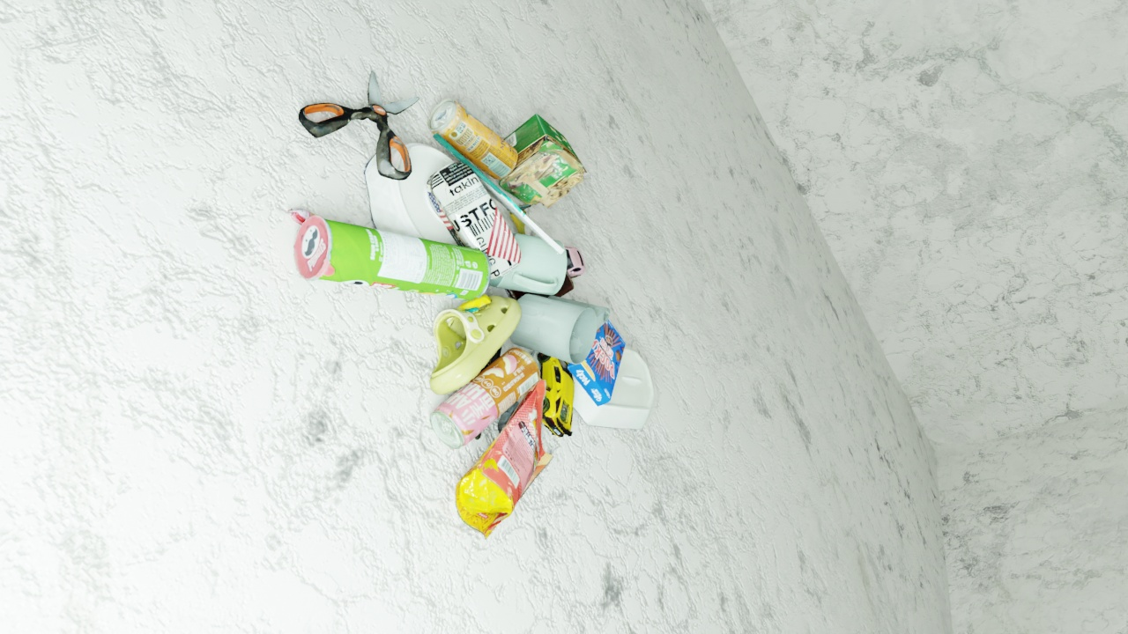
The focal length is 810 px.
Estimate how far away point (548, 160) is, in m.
1.282
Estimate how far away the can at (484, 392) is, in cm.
100.3
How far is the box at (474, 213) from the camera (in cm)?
107.9
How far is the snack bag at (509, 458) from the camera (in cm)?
103.5
